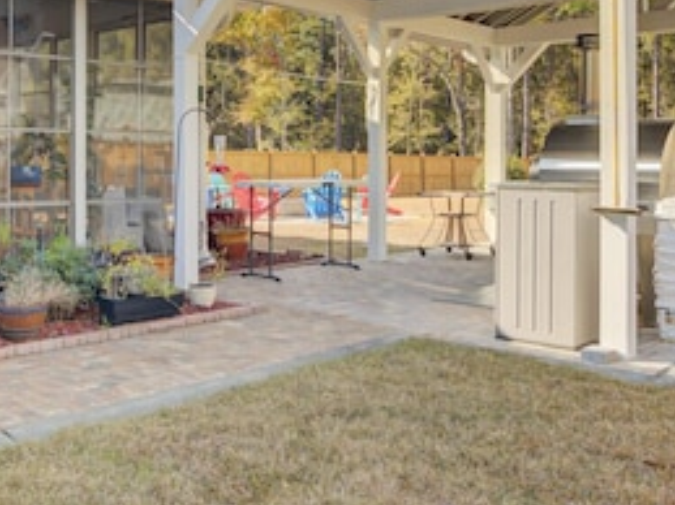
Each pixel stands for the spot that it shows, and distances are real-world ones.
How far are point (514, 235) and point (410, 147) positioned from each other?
2749cm

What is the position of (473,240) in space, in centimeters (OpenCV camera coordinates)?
(215, -24, 1335)

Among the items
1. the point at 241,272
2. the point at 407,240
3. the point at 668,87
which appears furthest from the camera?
the point at 668,87

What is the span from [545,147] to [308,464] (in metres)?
5.19

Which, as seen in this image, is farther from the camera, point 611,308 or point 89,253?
point 89,253

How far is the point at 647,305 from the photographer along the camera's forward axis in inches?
267

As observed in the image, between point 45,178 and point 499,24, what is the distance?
6917mm

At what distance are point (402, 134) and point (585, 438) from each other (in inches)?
1144

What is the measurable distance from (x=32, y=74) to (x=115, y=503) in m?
5.43

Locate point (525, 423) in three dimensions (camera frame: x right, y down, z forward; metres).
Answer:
(0.93, 0.84, 4.28)

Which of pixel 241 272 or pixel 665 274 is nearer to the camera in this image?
pixel 665 274

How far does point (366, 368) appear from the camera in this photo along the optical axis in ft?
17.1

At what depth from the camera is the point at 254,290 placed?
8.17 m

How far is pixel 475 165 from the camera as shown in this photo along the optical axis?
2956cm

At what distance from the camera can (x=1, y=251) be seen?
714 centimetres

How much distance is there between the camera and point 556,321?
18.9 ft

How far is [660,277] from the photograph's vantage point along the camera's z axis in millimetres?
6206

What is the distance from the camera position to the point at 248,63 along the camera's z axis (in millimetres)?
31391

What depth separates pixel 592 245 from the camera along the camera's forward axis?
19.1 ft

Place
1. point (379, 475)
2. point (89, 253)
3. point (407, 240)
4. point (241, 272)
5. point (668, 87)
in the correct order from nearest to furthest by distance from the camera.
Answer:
point (379, 475)
point (89, 253)
point (241, 272)
point (407, 240)
point (668, 87)

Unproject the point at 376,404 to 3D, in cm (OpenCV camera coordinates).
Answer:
(20, 80, 450)

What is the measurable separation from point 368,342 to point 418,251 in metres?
5.80

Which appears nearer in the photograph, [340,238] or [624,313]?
[624,313]
